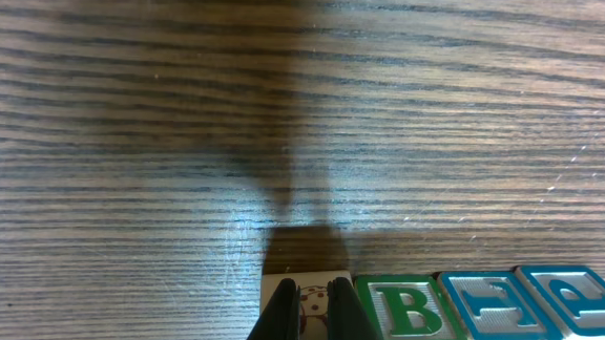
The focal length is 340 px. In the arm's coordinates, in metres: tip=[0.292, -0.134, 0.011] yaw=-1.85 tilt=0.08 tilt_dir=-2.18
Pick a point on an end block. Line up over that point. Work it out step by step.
End block: at (310, 300)
Going straight down, the gripper lands at: (301, 249)
Offset right in the image ≈ 0.002 m
Offset up in the image ≈ -0.007 m
Image right, in the arm's axes = (cos(yaw), sin(yaw)) = (cos(-1.85), sin(-1.85)) = (-0.276, -0.961)
Image up, in the arm's axes = (-sin(yaw), cos(yaw)) = (0.961, -0.276)
Move = offset right × image right + offset up × image up = 0.002 × (-0.276, -0.961) + (-0.007) × (0.961, -0.276) = (-0.007, 0.000) m
Goal = tip + move = (0.292, -0.134) + (-0.007, 0.000) = (0.285, -0.134) m
Distance to move = √((-0.007)² + 0.000²) = 0.007 m
Lined up before moving (within 0.02 m)? 0.007 < 0.02, so yes
